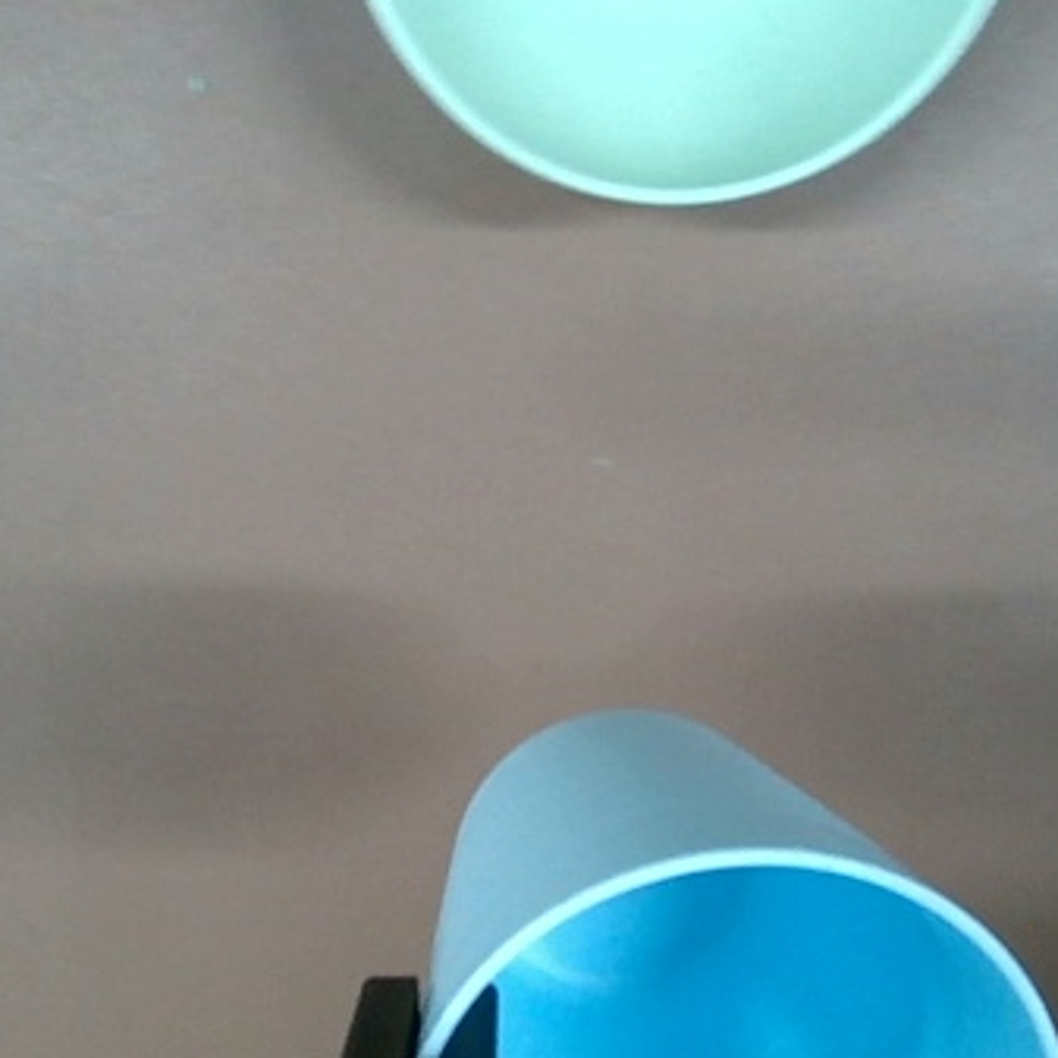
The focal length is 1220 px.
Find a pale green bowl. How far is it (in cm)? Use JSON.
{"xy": [651, 32], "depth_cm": 28.0}
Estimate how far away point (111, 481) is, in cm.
32.3
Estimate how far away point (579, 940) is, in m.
0.220
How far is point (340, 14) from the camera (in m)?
0.289
